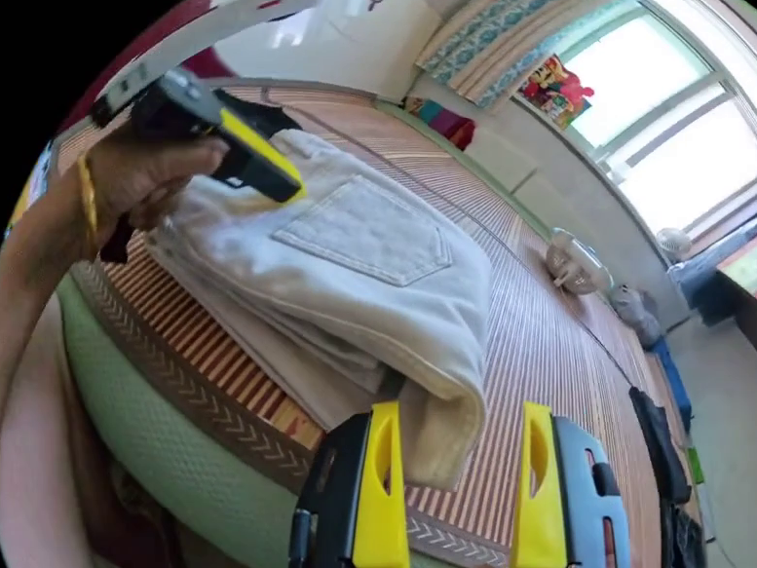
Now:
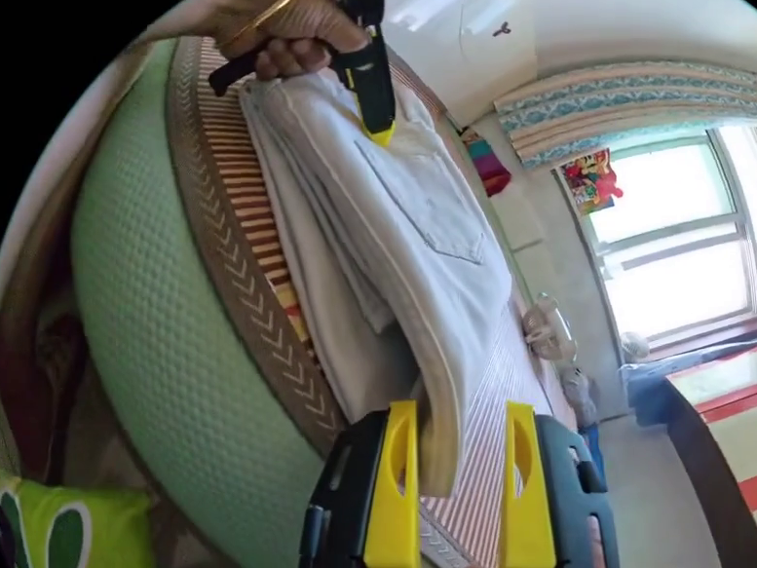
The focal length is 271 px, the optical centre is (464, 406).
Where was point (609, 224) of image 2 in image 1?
[596, 126]
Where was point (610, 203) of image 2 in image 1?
[586, 104]
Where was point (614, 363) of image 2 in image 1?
[659, 268]
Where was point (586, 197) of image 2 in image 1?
[558, 109]
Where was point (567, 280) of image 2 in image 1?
[576, 196]
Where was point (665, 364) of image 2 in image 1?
[711, 254]
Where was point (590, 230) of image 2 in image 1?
[580, 139]
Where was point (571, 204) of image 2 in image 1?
[547, 122]
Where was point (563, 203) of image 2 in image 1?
[539, 124]
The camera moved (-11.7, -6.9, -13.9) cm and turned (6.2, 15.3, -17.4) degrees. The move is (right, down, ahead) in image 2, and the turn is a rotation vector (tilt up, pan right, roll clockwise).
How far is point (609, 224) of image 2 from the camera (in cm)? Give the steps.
Same point in image 1: (596, 126)
Lens distortion: too large to triangulate
Depth by eye: about 237.7 cm
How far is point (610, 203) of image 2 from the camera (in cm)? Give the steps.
Same point in image 1: (586, 104)
Lens distortion: too large to triangulate
Depth by eye: about 217.1 cm
